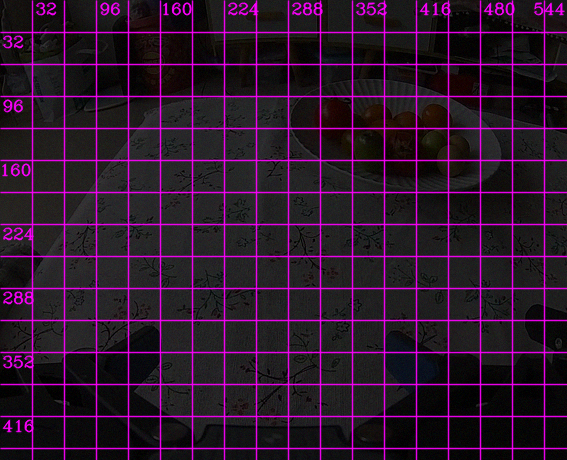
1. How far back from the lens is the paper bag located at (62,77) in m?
1.141
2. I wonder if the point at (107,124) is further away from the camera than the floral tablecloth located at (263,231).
yes
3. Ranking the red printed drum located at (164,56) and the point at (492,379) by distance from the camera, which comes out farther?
red printed drum located at (164,56)
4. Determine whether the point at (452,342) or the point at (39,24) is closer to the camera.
point at (452,342)
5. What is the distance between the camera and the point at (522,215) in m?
0.284
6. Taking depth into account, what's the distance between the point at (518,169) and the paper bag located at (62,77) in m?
1.552
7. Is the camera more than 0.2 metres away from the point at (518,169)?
yes
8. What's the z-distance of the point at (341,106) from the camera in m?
0.306
